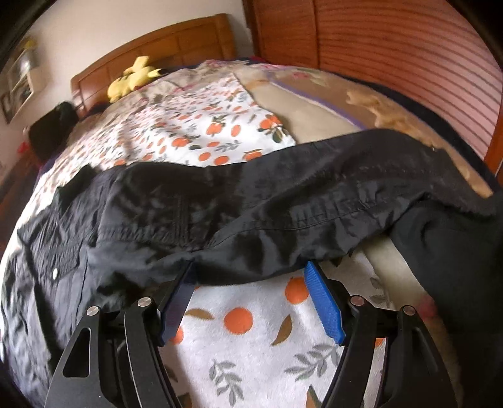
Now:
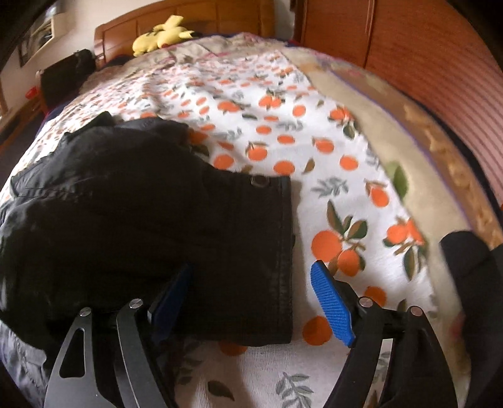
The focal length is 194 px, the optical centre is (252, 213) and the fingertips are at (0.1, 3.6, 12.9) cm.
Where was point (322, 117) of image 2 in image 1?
[253, 130]
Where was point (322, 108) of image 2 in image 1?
[253, 122]
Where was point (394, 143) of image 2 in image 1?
[327, 131]
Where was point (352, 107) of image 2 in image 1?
[287, 110]
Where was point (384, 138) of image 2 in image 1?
[317, 130]
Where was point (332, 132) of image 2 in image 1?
[262, 141]
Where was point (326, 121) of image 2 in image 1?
[257, 133]
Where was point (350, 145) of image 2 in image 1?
[278, 148]
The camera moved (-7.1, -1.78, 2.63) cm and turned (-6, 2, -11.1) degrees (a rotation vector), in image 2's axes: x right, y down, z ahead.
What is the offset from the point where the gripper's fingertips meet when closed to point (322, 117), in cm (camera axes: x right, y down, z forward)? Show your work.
Match in image 1: (253, 130)
Lens distortion: too large to triangulate
Estimated depth ≈ 21.6 cm
Right of the camera ≈ 8.9 cm
Down from the camera ≈ -12.2 cm
Offset = (right, down, depth) - fingertips = (8.9, -12.2, 21.6) - (0.1, 3.6, 12.9) = (8.8, -15.8, 8.7) cm
If I closed now, would that point be between the fingertips? no
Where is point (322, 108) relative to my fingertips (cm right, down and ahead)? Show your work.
Match in image 1: (253, 122)
Lens distortion: too large to triangulate
Estimated depth ≈ 22.4 cm
Right of the camera ≈ 9.5 cm
Down from the camera ≈ -14.2 cm
Offset = (right, down, depth) - fingertips = (9.5, -14.2, 22.4) - (0.1, 3.6, 12.9) = (9.4, -17.8, 9.5) cm
If I closed now, would that point be between the fingertips? no
